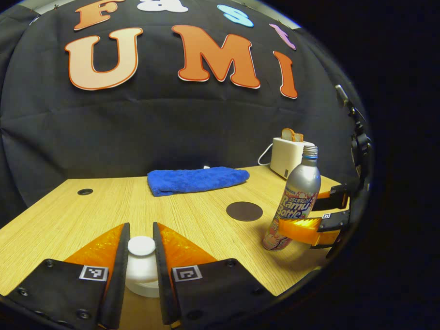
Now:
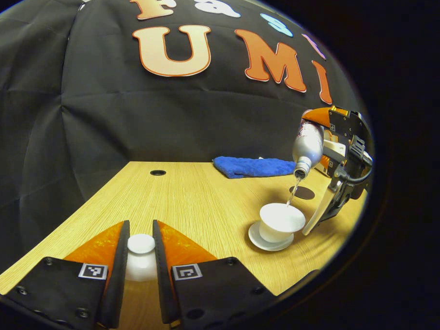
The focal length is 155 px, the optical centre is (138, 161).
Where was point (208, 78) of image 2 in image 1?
[136, 86]
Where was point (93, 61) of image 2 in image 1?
[27, 81]
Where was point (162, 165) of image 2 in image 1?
[94, 183]
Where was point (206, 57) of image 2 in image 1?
[133, 63]
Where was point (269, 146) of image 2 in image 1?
[214, 154]
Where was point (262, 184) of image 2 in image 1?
[192, 201]
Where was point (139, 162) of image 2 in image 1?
[75, 180]
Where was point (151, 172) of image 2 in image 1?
[79, 192]
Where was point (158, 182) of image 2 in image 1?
[78, 203]
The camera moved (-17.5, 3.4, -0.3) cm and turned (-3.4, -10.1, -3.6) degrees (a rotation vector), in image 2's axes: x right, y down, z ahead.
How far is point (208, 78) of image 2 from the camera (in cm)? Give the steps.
Same point in image 1: (136, 86)
Lens distortion: too large to triangulate
Estimated depth ≈ 47.5 cm
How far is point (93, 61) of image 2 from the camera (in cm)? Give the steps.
Same point in image 1: (27, 81)
Lens distortion: too large to triangulate
Estimated depth ≈ 50.6 cm
